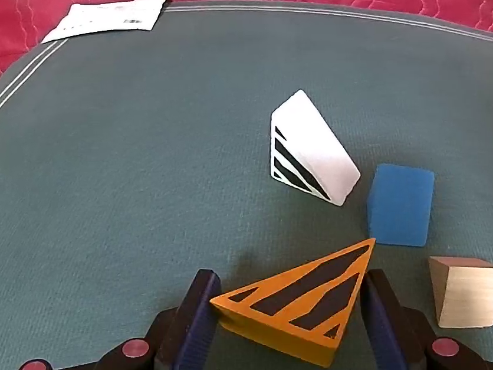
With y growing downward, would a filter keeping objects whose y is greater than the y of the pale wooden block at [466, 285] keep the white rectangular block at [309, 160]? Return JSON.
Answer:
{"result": "no"}
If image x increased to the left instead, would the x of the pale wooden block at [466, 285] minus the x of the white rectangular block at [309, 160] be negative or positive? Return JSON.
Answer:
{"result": "negative"}
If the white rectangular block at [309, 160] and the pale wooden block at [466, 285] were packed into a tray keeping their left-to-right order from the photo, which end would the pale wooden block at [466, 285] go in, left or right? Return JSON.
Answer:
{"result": "right"}
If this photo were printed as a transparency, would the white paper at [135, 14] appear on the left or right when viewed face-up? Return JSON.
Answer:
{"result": "left"}
